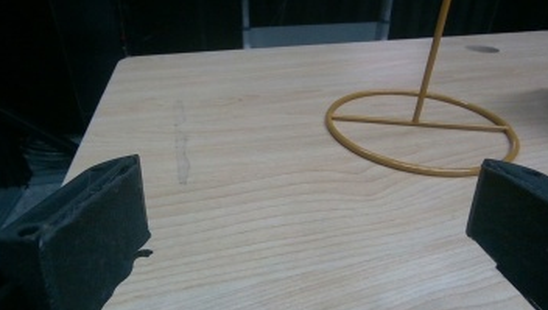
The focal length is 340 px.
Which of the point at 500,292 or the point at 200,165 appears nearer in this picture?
the point at 500,292

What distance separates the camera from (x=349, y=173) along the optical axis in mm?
242

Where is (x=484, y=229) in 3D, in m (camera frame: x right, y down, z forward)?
(0.055, 0.019, 0.087)

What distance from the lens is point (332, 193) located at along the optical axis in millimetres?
222

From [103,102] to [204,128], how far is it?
135mm

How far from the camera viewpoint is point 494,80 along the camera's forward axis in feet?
1.359

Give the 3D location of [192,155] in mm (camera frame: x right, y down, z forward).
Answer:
(-64, 0, 265)

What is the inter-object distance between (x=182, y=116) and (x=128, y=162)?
0.251 meters

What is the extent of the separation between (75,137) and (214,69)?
1.091m

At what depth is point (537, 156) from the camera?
0.261 m

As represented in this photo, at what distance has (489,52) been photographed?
0.528m

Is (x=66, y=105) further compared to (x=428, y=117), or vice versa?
(x=66, y=105)

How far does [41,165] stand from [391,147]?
1.468 metres

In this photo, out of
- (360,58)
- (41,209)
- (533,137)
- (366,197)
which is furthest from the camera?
(360,58)

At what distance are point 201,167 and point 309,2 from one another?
1798mm

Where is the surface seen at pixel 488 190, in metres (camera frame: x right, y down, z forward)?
(0.055, 0.009, 0.085)

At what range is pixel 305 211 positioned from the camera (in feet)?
0.682

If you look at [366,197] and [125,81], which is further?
[125,81]

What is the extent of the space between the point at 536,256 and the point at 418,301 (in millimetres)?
94

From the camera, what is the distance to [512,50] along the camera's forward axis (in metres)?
0.533

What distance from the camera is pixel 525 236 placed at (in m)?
0.075

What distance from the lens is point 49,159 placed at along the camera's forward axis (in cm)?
136.3

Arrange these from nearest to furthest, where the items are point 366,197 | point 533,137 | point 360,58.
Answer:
point 366,197
point 533,137
point 360,58
